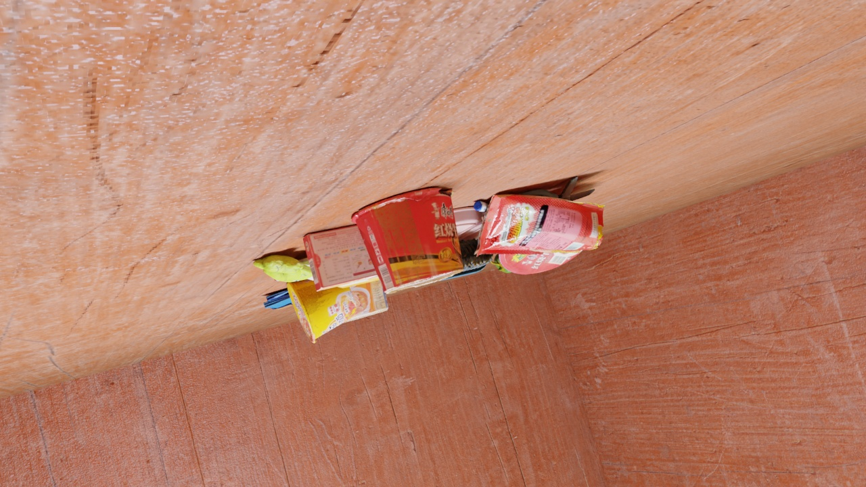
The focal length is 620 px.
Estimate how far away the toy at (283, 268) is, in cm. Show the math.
Endpoints: (254, 265), (310, 269)
Actual size ≈ 8.6 cm
Size in pixels = √((310 − 254)² + (269 − 265)²) = 56 px
Distance = focal length × actual size ÷ size in pixels = 620 × 8.6 ÷ 56 = 95.2 cm
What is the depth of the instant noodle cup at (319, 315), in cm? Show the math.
Endpoints: (289, 295), (352, 295)
Actual size ≈ 13.3 cm
Size in pixels = 352 − 289 = 63 px
Distance = focal length × actual size ÷ size in pixels = 620 × 13.3 ÷ 63 = 130.9 cm
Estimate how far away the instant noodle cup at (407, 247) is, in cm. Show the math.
Endpoints: (352, 220), (450, 196)
Actual size ≈ 13.2 cm
Size in pixels = √((450 − 352)² + (220 − 196)²) = 101 px
Distance = focal length × actual size ÷ size in pixels = 620 × 13.2 ÷ 101 = 81.0 cm
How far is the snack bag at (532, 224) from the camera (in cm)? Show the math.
Endpoints: (483, 224), (603, 224)
Actual size ≈ 19.8 cm
Size in pixels = 603 − 483 = 120 px
Distance = focal length × actual size ÷ size in pixels = 620 × 19.8 ÷ 120 = 102.3 cm
